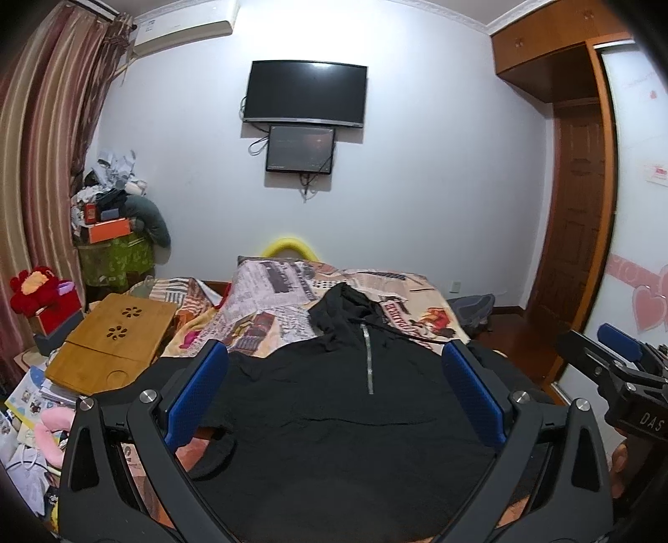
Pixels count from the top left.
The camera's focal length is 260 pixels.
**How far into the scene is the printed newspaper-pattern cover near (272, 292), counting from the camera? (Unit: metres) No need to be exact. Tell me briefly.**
Around 0.7 m.

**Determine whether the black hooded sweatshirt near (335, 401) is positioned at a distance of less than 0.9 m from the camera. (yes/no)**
Yes

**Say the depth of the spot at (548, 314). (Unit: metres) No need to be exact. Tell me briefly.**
It's roughly 1.5 m from the lens.

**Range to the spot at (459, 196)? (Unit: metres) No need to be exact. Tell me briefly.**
1.6 m.

